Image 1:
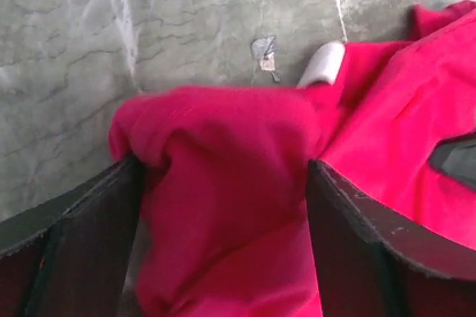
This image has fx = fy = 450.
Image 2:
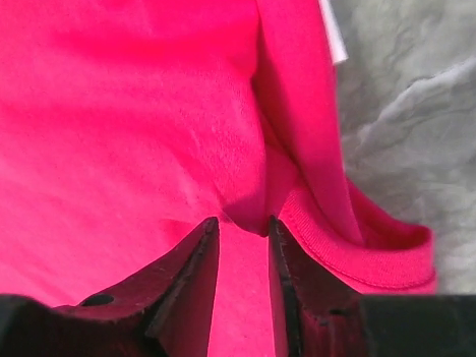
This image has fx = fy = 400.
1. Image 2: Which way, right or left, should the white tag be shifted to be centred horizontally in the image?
Left
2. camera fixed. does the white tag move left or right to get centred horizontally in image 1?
Left
